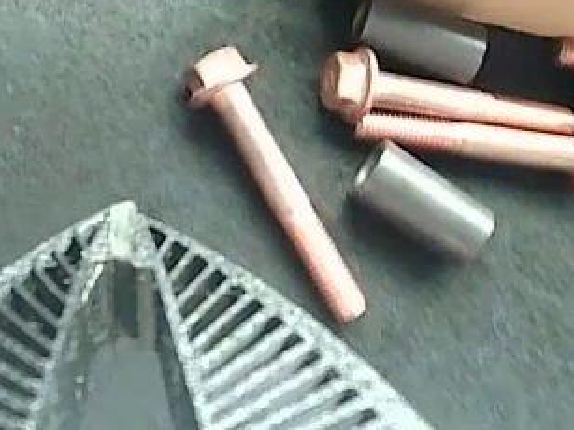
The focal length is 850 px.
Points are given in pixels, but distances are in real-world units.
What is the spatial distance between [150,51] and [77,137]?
30 mm

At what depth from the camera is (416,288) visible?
231mm

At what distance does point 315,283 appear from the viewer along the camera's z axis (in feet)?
0.72

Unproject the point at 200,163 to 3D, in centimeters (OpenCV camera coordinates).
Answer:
(-2.2, -1.3, 21.6)

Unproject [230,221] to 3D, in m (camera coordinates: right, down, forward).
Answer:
(-0.014, 0.002, 0.217)

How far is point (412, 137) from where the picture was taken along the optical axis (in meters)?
0.23

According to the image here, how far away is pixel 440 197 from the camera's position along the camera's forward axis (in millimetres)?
223

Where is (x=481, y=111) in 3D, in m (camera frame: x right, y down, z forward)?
(0.052, -0.028, 0.233)

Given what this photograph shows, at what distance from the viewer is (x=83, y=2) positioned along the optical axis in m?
0.21

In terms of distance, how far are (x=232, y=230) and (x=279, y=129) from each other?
30 millimetres

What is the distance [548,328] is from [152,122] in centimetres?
12.0

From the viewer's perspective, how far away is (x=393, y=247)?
9.06 inches

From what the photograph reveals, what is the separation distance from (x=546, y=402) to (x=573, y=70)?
0.300 feet

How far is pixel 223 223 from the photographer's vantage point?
0.708 feet

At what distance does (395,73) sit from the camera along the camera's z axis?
22.9 cm

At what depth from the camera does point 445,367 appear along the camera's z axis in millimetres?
231

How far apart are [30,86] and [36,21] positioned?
1.7 centimetres
